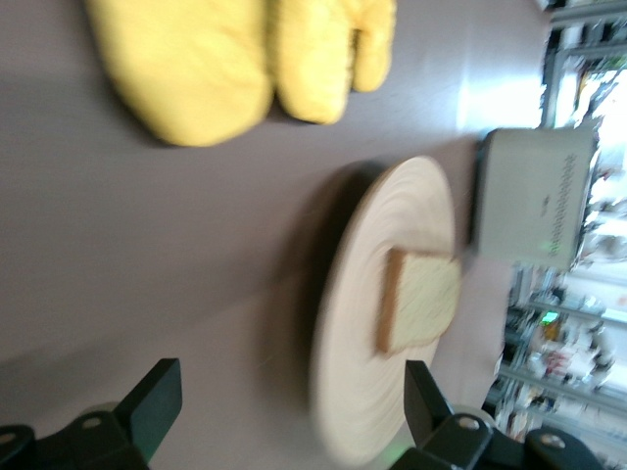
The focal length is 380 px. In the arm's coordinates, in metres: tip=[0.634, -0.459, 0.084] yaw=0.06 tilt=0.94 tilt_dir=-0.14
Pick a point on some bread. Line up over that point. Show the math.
Bread: at (423, 281)
Spot straight below the gripper: (174, 327)
Offset right in the picture ≈ 0.281 m
Offset up in the picture ≈ -0.052 m, ignoring height (the point only appears above the landing spot because of the viewpoint)
Picture right, in the arm's axes = (cos(yaw), sin(yaw)) = (cos(0.06), sin(0.06)) = (0.998, 0.060)
Picture up, in the arm's axes = (-sin(yaw), cos(yaw)) = (-0.060, 0.998)
Move = offset right × picture right + offset up × picture up = 0.281 × (0.998, 0.060) + (-0.052) × (-0.060, 0.998) = (0.284, -0.035) m
New position = tip + move = (0.634, -0.459) + (0.284, -0.035) = (0.918, -0.494) m
Length of the move = √(0.284² + (-0.035)²) = 0.286 m
Lined up to begin with (within 0.02 m)? 0.286 ≥ 0.02, so no
